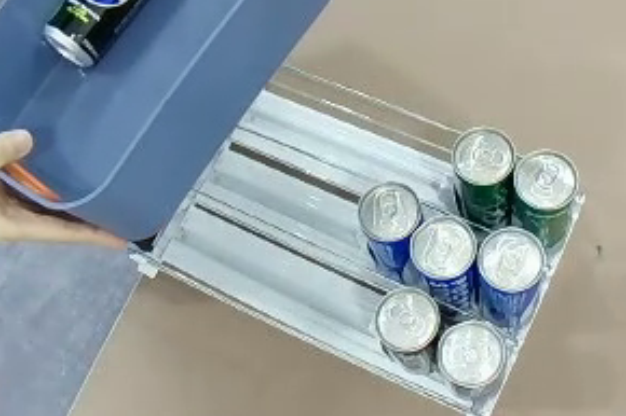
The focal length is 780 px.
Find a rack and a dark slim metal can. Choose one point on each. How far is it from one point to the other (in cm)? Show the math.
Rack: pixel (266, 236), depth ≈ 76.3 cm
Dark slim metal can: pixel (545, 175), depth ≈ 60.8 cm
Offset in the image plane ≈ 25.4 cm
Depth offset = 76.3 − 60.8 = 15.5 cm
Distance = √(offset in the image plane² + depth offset²) = √(25.4² + 15.5²) = 29.8 cm
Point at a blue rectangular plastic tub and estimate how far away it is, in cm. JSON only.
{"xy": [203, 50], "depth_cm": 48.8}
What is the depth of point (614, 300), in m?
0.71
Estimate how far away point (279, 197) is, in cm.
77.6
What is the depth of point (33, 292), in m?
1.74
